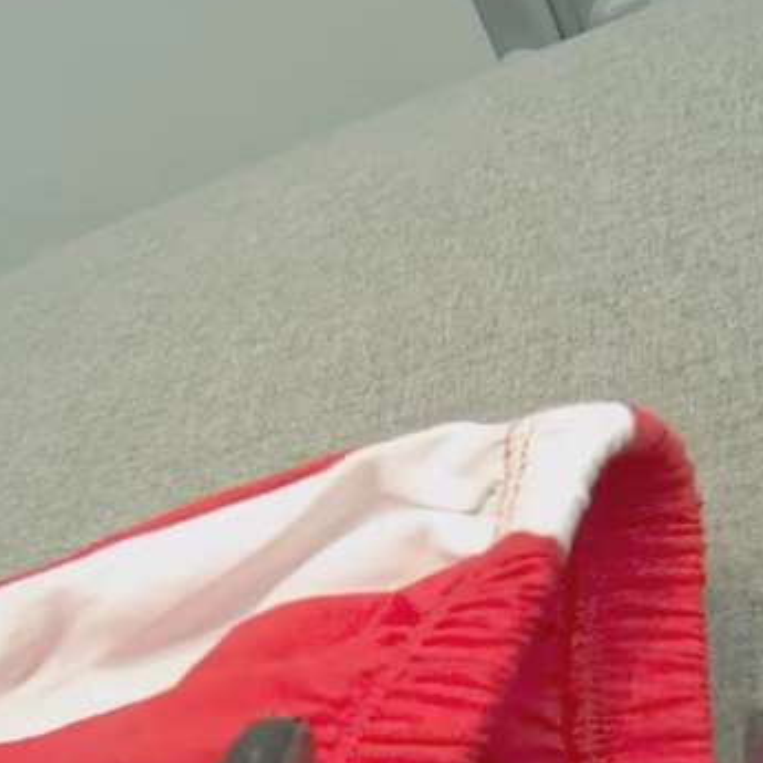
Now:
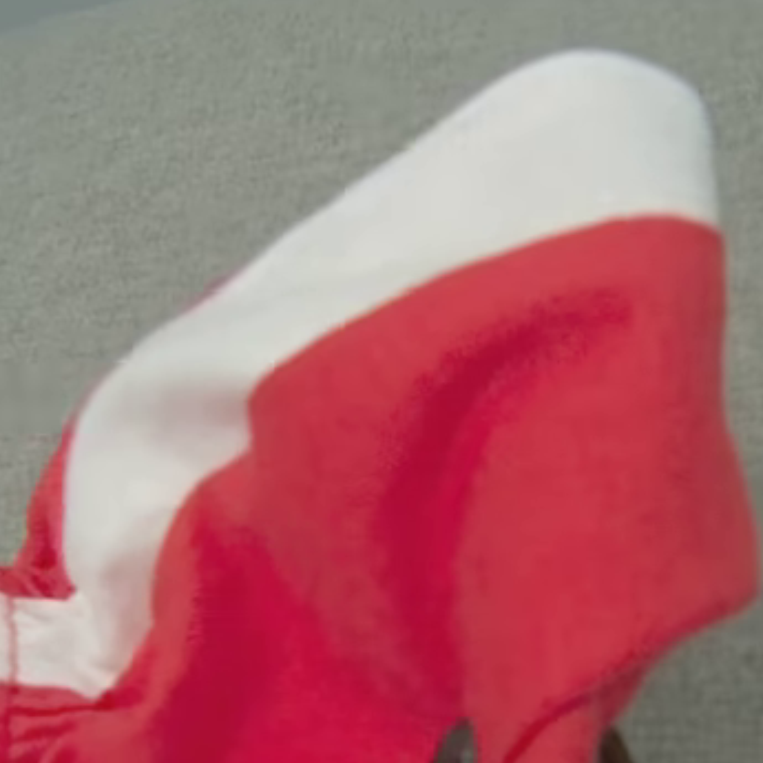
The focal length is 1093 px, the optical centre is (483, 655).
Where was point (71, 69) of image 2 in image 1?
[316, 138]
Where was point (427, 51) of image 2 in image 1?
[602, 55]
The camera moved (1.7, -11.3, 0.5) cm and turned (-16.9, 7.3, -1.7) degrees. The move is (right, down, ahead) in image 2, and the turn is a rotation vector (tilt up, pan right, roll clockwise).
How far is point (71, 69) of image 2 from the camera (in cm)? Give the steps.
Match in image 1: (316, 138)
Lens distortion: too large to triangulate
Estimated depth ≈ 27.0 cm
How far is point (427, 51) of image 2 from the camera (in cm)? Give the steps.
Match in image 1: (602, 55)
Lens distortion: small
With the camera's turn undone = (602, 55) rotated by (16.9, -7.3, 1.7) degrees = (501, -453)
Disparity in y = -453 − 51 = -504 px
Pixels from centre = -453 − 655 = -1108 px
Depth = (focal length × move down − pixels from centre × move ahead) / disparity = (1093 × (-11.3) − (-1108) × 0.5) / (-504) = (-12350.9 − (-554)) / (-504) = -11796.9 / (-504) = 23.4 cm
